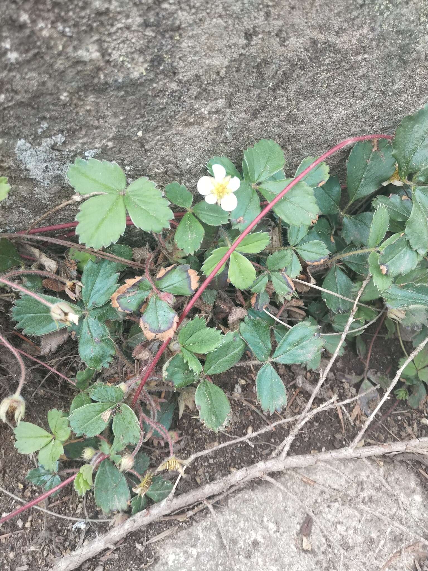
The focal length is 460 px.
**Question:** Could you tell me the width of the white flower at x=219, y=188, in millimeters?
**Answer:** Looks like 18 millimeters.

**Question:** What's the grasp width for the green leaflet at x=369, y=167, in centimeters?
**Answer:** Around 2 centimeters across.

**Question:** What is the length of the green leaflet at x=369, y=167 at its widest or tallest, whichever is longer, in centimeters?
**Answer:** Roughly 4 centimeters at its longest.

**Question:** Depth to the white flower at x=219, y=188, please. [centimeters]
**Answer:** Maybe 21 centimeters.

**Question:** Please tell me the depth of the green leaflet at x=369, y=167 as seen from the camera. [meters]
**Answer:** It's about 0.24 meters away.

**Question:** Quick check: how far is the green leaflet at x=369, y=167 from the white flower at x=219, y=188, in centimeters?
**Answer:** 8 centimeters

